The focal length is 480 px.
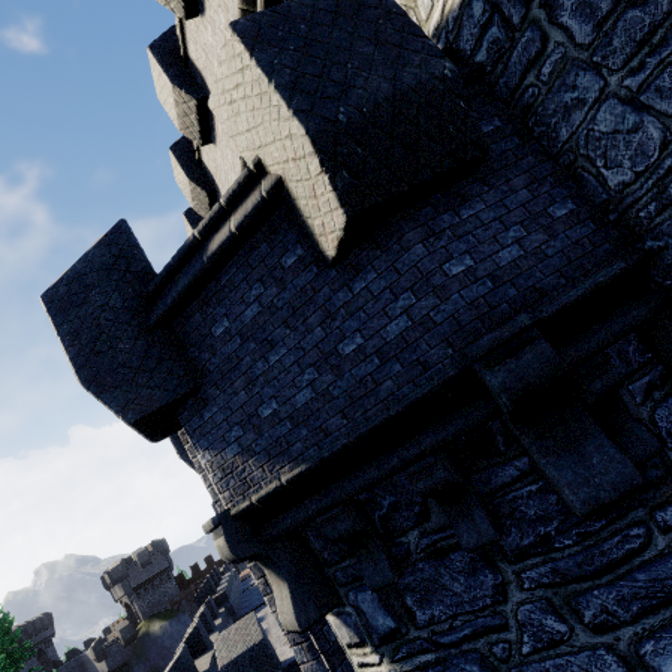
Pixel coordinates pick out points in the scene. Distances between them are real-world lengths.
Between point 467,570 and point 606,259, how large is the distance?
2.84 meters

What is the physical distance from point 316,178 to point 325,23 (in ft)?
4.18

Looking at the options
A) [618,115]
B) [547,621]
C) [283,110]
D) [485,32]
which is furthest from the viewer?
[485,32]

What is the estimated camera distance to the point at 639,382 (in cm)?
428

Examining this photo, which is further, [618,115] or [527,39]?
[527,39]

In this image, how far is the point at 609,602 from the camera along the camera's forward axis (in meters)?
3.81

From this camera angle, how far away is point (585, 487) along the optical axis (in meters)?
3.53

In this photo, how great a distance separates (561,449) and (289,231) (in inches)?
110

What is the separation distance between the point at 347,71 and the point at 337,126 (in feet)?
1.67

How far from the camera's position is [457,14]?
4462 millimetres

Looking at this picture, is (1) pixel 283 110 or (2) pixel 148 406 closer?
(1) pixel 283 110

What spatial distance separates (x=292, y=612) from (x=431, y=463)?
222 centimetres

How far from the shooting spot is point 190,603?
2153 inches

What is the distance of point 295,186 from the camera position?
12.8 ft

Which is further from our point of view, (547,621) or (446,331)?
(547,621)

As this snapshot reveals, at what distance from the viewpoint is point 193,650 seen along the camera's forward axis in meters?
17.2

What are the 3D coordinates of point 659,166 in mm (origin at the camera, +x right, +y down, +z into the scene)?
(2267, -1197, 3703)

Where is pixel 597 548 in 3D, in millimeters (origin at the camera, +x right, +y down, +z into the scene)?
(1973, 1634, 3868)

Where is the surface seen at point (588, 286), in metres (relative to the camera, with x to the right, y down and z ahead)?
(1.87, -0.37, 3.85)

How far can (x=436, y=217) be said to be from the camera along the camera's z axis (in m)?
3.92

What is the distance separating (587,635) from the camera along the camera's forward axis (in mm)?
3896

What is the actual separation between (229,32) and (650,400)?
14.6 ft

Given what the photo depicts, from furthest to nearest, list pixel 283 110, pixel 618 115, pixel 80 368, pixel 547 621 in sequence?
1. pixel 80 368
2. pixel 547 621
3. pixel 618 115
4. pixel 283 110
